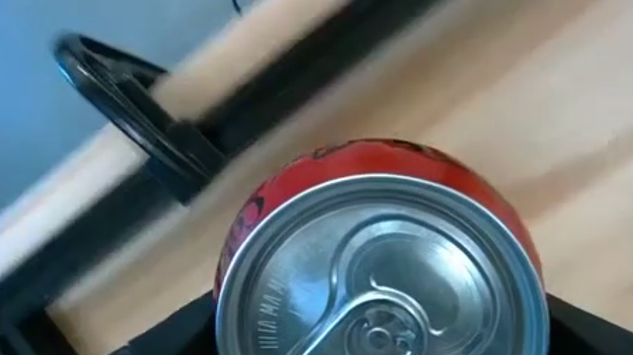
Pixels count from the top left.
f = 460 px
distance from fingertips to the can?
The straight-line distance between the gripper tips and the can is 1.2 inches.

